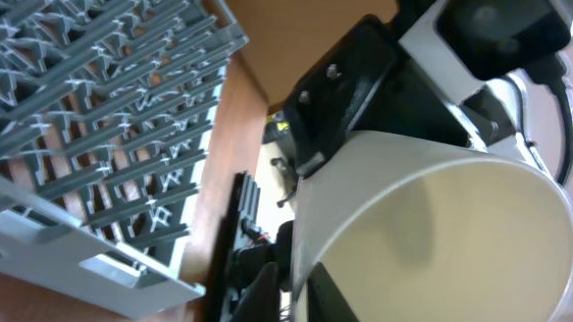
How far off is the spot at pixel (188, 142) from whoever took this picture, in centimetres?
I'd estimate 51.2cm.
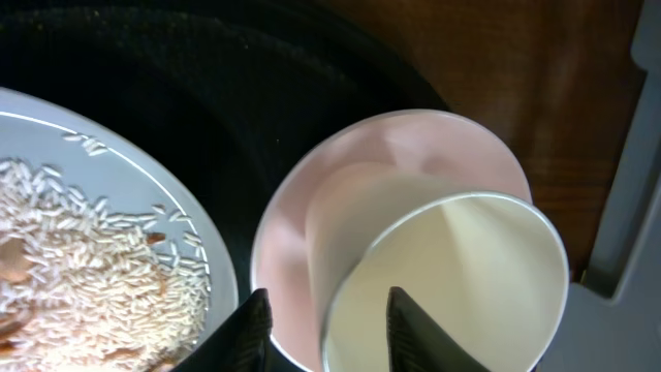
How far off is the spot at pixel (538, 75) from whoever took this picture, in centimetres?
I'd estimate 18.4cm.
